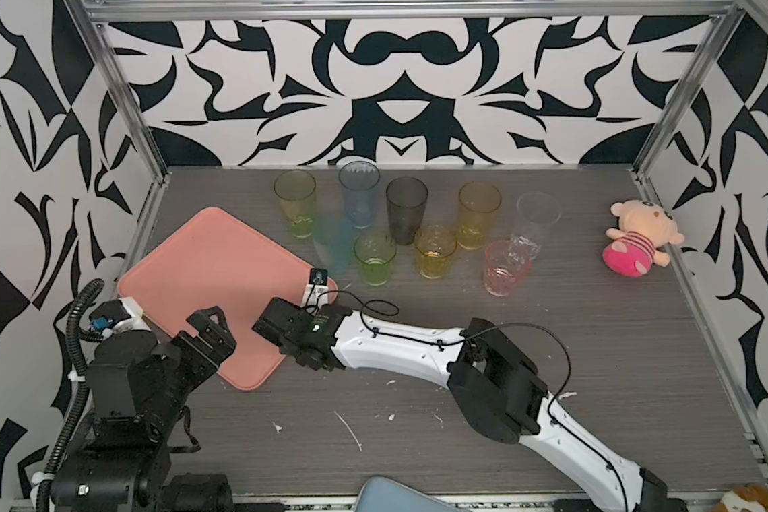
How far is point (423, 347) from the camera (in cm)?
61.4
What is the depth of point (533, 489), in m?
0.794
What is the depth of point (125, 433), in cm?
48.5
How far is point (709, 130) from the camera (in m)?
1.052
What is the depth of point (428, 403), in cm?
88.3
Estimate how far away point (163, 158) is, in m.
1.272
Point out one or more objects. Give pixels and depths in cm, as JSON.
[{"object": "tall yellow-green glass", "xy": [294, 188], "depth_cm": 101.5}, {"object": "tall dark grey glass", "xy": [407, 197], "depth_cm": 102.2}, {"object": "tall blue glass", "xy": [359, 179], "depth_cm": 106.6}, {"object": "tall clear glass", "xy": [537, 211], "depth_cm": 98.3}, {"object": "pink plush pig toy", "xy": [643, 233], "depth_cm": 104.0}, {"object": "short pink glass", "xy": [507, 261], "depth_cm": 103.1}]
